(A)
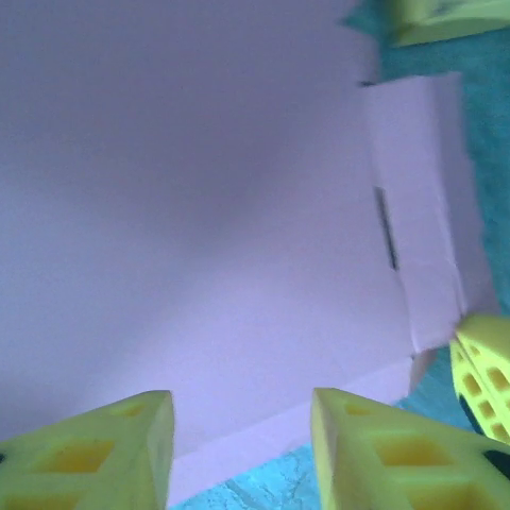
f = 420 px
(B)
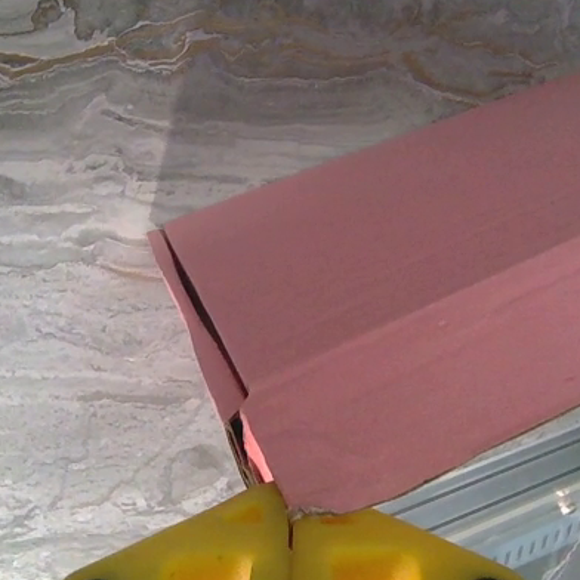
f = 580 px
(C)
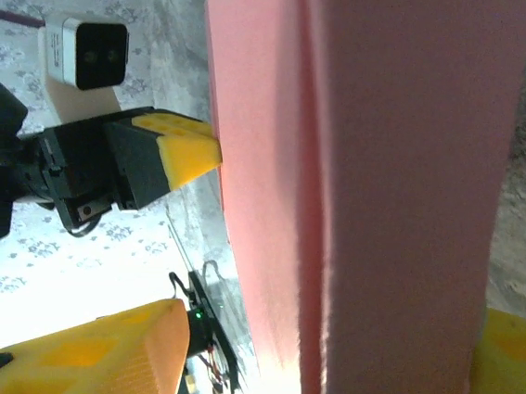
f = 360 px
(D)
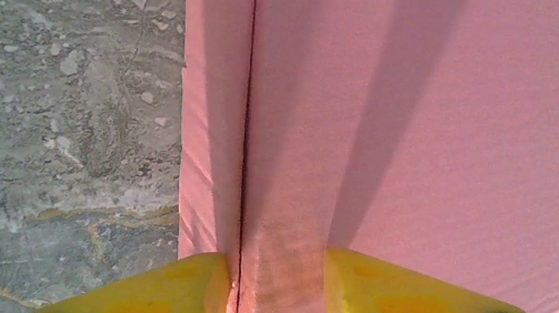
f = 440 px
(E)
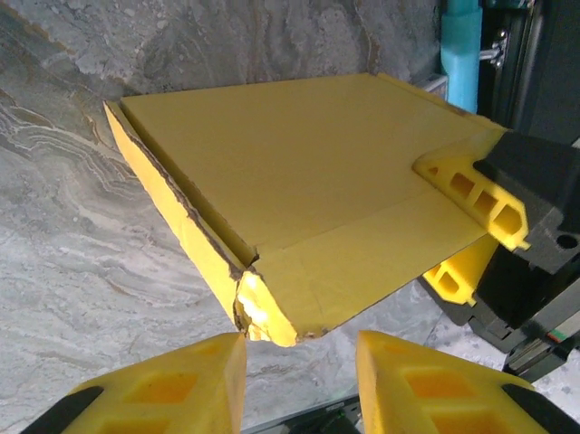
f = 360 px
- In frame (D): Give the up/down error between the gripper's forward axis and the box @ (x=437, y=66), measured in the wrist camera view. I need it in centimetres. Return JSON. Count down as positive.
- {"down_cm": -3.5}
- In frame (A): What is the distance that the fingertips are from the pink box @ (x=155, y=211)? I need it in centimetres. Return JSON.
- {"value_cm": 11.9}
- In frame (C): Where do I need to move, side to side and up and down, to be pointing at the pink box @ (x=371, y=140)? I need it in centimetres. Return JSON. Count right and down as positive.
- {"right_cm": 0.9, "down_cm": -5.5}
